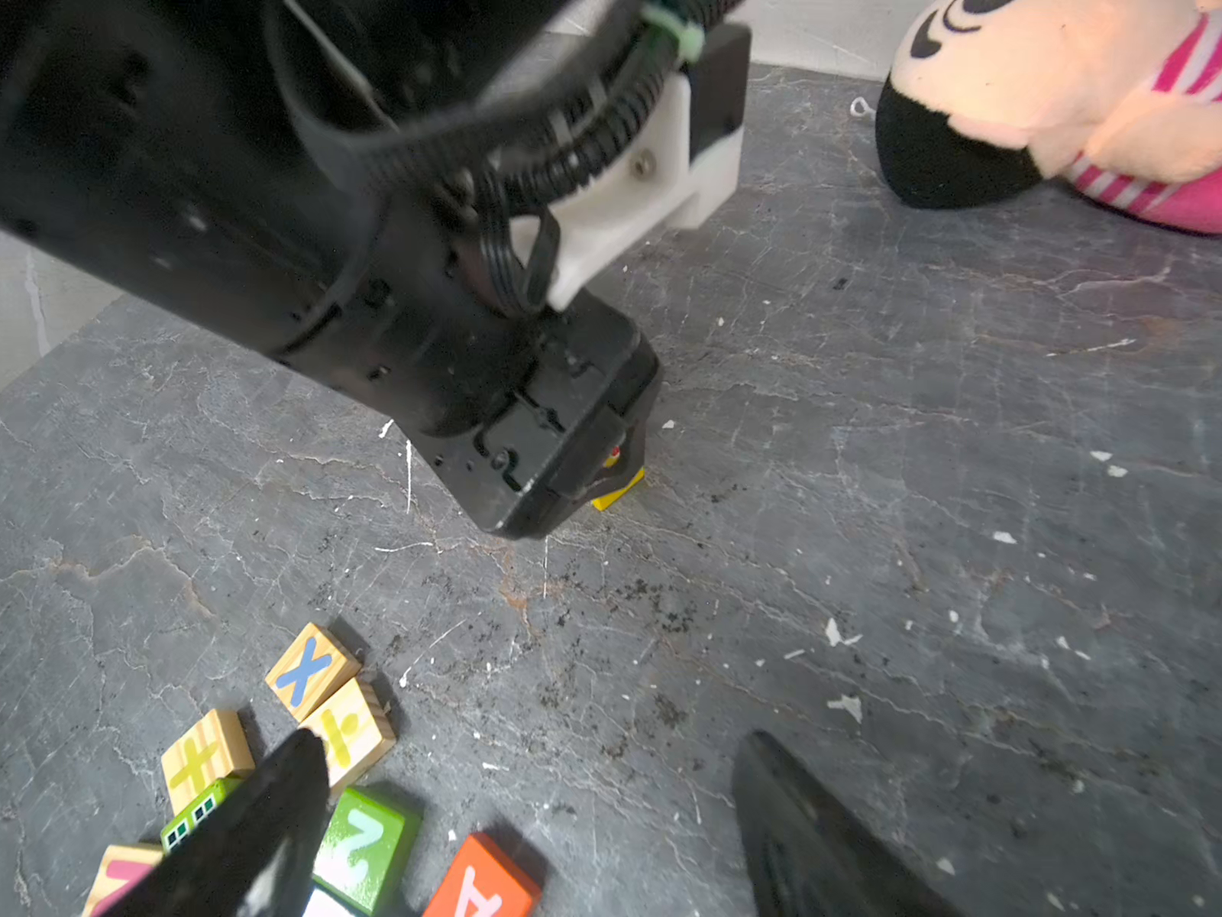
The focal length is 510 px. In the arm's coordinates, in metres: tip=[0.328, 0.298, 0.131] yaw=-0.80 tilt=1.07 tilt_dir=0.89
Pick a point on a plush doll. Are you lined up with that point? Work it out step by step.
Plush doll: pixel (1131, 97)
Going straight down, the gripper lands at: (609, 790)
Offset right in the picture ≈ 0.244 m
Offset up in the picture ≈ 0.230 m
Picture right, in the arm's axes = (cos(yaw), sin(yaw)) = (cos(-0.80), sin(-0.80)) = (0.697, -0.717)
Picture up, in the arm's axes = (-sin(yaw), cos(yaw)) = (0.717, 0.697)
Move = offset right × picture right + offset up × picture up = 0.244 × (0.697, -0.717) + 0.230 × (0.717, 0.697) = (0.335, -0.015) m
Target = tip + move = (0.328, 0.298) + (0.335, -0.015) = (0.663, 0.283) m
Length of the move = √(0.335² + (-0.015)²) = 0.335 m
Lined up (within 0.02 m)? 0.335 ≥ 0.02, so no
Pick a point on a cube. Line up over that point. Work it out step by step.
Cube: pixel (362, 857)
Going straight down, the gripper lands at: (609, 790)
Offset right in the picture ≈ -0.092 m
Offset up in the picture ≈ -0.020 m
Picture right, in the arm's axes = (cos(yaw), sin(yaw)) = (cos(-0.80), sin(-0.80)) = (0.697, -0.717)
Picture up, in the arm's axes = (-sin(yaw), cos(yaw)) = (0.717, 0.697)
Move = offset right × picture right + offset up × picture up = -0.092 × (0.697, -0.717) + (-0.020) × (0.717, 0.697) = (-0.078, 0.052) m
Target = tip + move = (0.328, 0.298) + (-0.078, 0.052) = (0.250, 0.350) m
Length of the move = √((-0.078)² + 0.052²) = 0.094 m
Lined up already (within 0.02 m)? 0.094 ≥ 0.02, so no
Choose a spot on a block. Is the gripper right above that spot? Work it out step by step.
Block: pixel (316, 666)
Going straight down, the gripper lands at: (609, 790)
Offset right in the picture ≈ -0.127 m
Offset up in the picture ≈ 0.045 m
Picture right, in the arm's axes = (cos(yaw), sin(yaw)) = (cos(-0.80), sin(-0.80)) = (0.697, -0.717)
Picture up, in the arm's axes = (-sin(yaw), cos(yaw)) = (0.717, 0.697)
Move = offset right × picture right + offset up × picture up = -0.127 × (0.697, -0.717) + 0.045 × (0.717, 0.697) = (-0.056, 0.122) m
Target = tip + move = (0.328, 0.298) + (-0.056, 0.122) = (0.272, 0.420) m
Length of the move = √((-0.056)² + 0.122²) = 0.134 m
Lined up (within 0.02 m)? 0.134 ≥ 0.02, so no
